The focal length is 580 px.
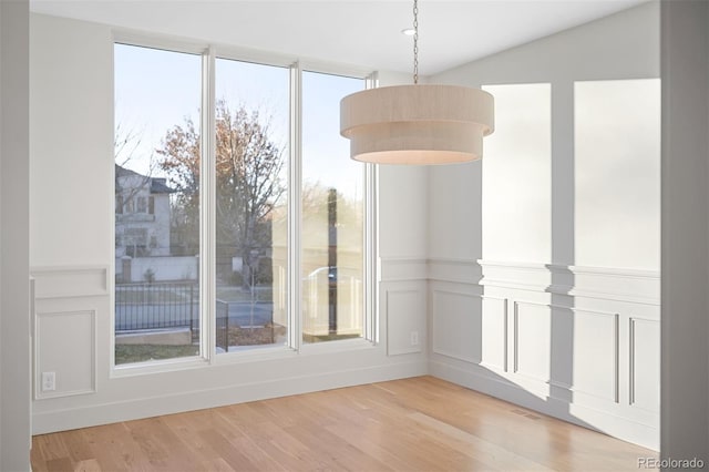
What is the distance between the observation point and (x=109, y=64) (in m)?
3.94

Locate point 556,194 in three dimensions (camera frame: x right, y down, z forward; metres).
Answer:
(1.40, -0.29, 4.04)

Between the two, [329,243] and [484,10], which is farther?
[329,243]

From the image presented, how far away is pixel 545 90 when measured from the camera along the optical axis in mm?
4133

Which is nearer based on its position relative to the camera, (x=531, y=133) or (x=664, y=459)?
(x=664, y=459)

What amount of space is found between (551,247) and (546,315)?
478 mm

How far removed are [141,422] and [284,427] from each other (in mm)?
979

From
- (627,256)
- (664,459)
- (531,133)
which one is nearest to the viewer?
(664,459)

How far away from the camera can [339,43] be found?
14.2 feet

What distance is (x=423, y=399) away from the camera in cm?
447

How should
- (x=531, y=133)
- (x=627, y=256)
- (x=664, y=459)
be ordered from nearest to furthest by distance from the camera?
1. (x=664, y=459)
2. (x=627, y=256)
3. (x=531, y=133)

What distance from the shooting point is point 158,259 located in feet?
13.9

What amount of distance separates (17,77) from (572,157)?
3.37 metres

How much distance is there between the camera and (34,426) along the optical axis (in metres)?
3.66

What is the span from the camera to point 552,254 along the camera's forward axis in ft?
13.4

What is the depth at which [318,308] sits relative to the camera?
16.1ft

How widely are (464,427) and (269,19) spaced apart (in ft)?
9.72

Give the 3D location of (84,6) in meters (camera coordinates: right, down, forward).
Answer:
(-1.65, -1.40, 3.57)

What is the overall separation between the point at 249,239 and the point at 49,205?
1.43 metres

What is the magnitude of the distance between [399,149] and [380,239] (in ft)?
8.44

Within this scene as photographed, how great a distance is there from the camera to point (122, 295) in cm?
411

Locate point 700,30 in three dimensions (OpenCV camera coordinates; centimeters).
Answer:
(46, -27, 77)

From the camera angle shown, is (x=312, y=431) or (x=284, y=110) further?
(x=284, y=110)
